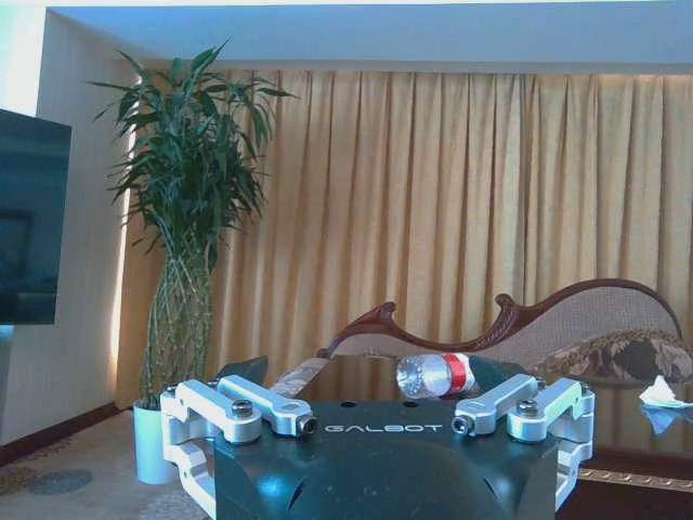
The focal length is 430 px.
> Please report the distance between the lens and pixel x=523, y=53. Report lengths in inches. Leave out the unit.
89.5
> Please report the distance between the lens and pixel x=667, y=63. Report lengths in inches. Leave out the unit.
90.7
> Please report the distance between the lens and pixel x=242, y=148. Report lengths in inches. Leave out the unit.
106.6
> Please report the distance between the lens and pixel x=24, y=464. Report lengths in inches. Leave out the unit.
80.2
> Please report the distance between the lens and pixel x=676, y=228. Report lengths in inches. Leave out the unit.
97.3
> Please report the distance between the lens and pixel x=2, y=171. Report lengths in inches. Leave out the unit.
69.7
